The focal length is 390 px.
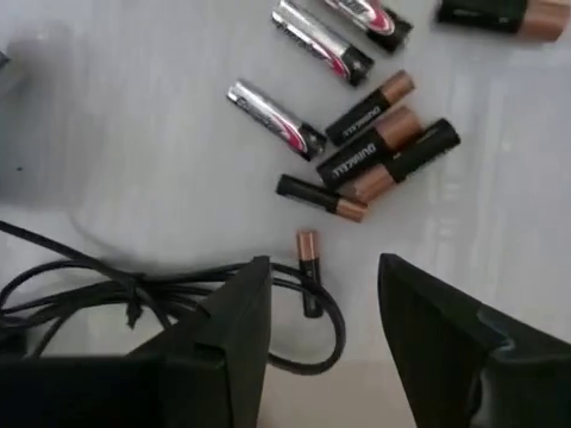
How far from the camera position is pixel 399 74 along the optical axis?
0.168m

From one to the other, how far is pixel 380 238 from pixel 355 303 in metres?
0.036

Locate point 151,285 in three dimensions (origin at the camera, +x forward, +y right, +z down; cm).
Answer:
(20.6, -7.1, 3.8)

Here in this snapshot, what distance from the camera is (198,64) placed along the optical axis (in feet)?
0.625

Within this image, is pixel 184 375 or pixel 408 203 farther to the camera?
pixel 408 203

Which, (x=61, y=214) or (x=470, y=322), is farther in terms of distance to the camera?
(x=61, y=214)

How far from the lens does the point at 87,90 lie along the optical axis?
204mm

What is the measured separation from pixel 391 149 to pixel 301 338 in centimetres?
10.6

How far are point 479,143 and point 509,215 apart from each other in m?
0.036

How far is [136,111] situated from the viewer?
0.658 ft

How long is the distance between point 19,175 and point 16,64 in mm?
63

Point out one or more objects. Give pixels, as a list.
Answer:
- black cable (89, 291)

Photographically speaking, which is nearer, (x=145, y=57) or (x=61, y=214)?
(x=145, y=57)

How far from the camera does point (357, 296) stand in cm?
19.2

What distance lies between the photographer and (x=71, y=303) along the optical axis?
211 millimetres

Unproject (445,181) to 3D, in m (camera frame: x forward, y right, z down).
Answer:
(0.176, 0.073, -0.015)

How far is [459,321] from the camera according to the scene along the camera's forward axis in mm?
68

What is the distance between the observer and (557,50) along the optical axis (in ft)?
0.525
